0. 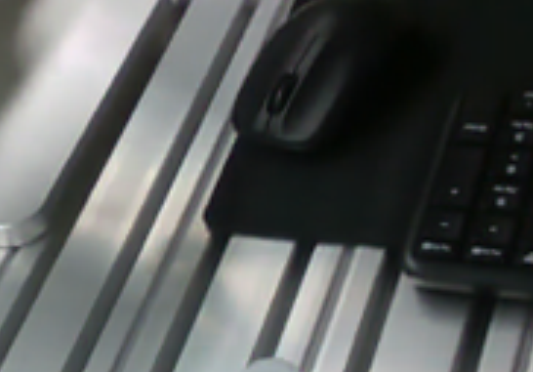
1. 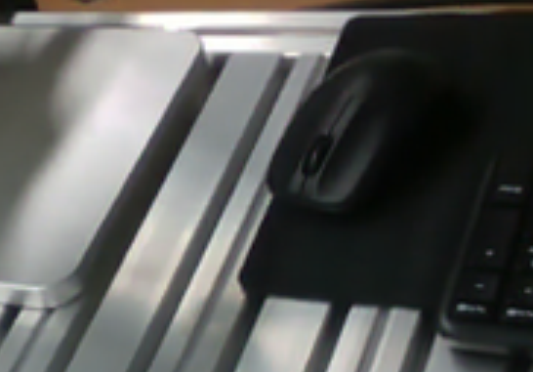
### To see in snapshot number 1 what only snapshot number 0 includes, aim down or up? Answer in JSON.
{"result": "down"}

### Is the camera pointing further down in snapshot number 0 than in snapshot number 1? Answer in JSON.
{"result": "yes"}

